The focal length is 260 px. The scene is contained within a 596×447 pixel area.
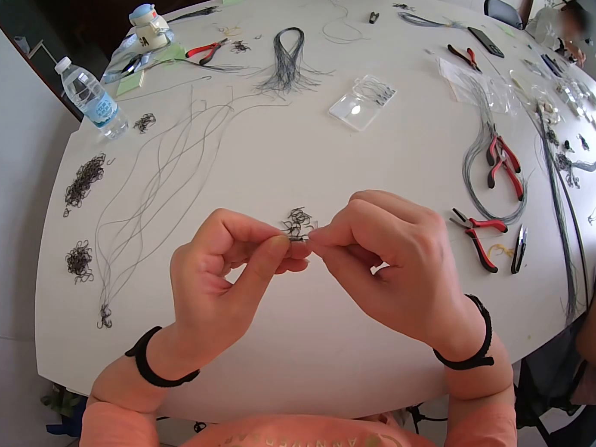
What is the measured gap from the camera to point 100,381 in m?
0.202

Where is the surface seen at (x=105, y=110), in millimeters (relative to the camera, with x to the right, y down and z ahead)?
(-346, -212, 355)

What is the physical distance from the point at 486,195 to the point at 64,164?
0.848 metres

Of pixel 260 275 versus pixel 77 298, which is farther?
pixel 77 298

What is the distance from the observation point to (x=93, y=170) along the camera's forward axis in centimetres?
40.0

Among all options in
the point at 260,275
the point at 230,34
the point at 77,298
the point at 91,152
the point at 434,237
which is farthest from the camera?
the point at 230,34

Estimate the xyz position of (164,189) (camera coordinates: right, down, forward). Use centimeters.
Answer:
(-21.4, -5.6, 38.6)

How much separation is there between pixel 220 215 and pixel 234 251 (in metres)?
0.029

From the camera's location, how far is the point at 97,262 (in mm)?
340

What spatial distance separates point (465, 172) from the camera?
38.1 cm

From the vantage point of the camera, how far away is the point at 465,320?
0.147 m

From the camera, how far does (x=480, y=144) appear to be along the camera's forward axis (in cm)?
40.2

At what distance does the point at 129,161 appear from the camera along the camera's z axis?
406 millimetres

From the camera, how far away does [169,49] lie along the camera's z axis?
0.535m

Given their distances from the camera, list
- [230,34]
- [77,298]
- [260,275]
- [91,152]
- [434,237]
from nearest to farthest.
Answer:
[434,237] < [260,275] < [77,298] < [91,152] < [230,34]

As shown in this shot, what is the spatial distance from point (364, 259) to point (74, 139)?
666 mm

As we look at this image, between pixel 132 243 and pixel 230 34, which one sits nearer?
pixel 132 243

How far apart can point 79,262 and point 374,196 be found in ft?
1.525

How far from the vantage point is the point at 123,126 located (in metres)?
0.426

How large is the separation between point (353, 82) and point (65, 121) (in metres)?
0.985

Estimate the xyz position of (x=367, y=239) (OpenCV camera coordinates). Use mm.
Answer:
(37, 8, 136)

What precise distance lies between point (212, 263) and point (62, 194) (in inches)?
19.38

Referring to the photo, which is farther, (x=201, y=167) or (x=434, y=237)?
(x=201, y=167)
